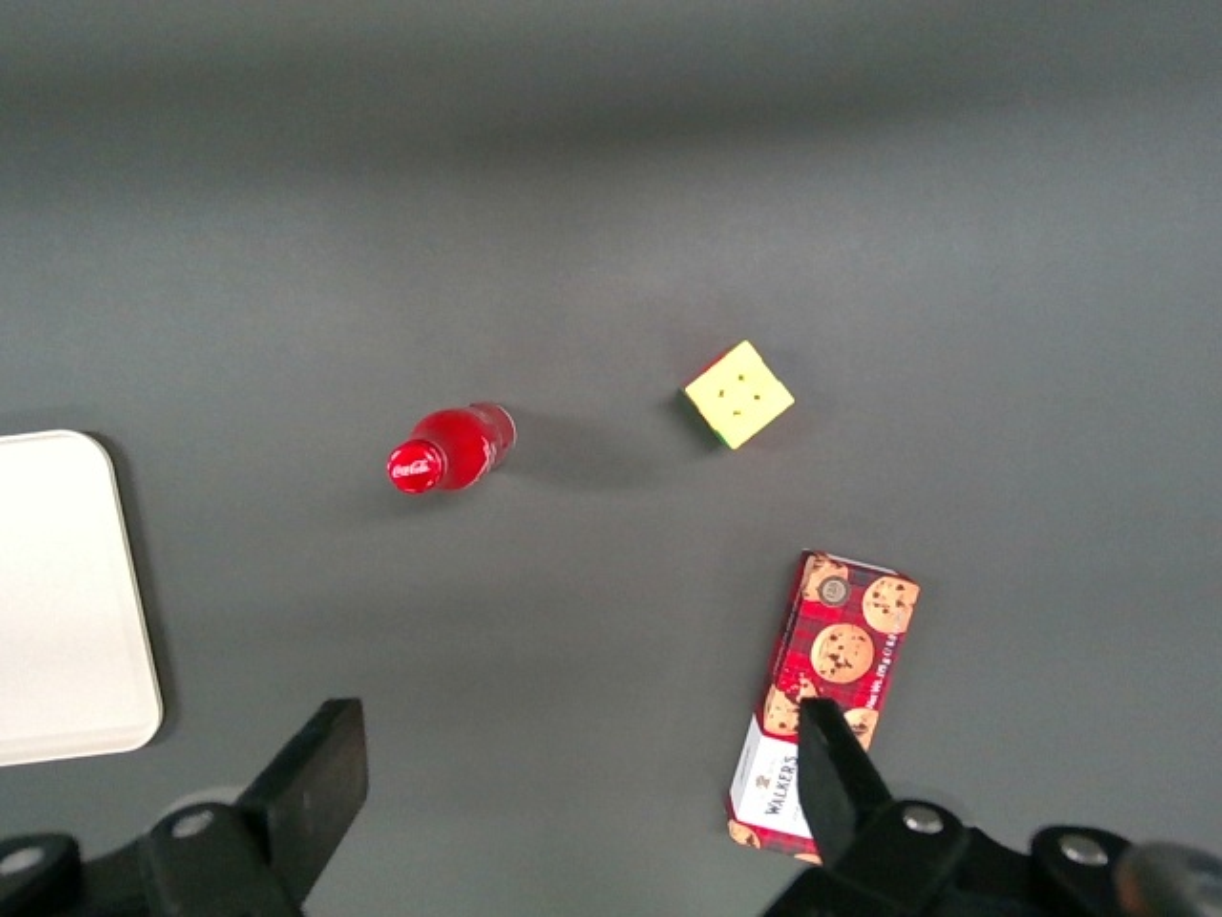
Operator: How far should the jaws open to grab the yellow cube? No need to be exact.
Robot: 6 centimeters
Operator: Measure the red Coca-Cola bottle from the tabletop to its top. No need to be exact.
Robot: 18 centimeters
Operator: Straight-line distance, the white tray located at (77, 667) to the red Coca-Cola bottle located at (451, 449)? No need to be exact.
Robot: 42 centimeters
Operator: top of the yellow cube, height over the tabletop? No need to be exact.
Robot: 6 centimeters
